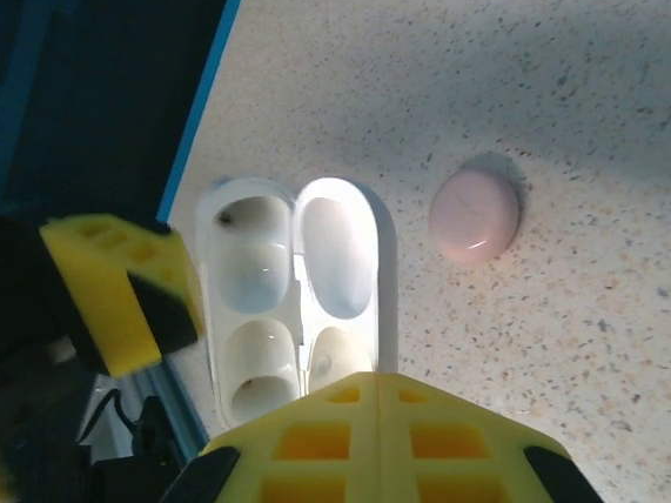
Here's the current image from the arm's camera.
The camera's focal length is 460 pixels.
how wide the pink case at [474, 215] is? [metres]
Just about 0.047 m.
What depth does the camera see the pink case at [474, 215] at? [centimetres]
The pink case at [474, 215] sits about 22.3 cm away.
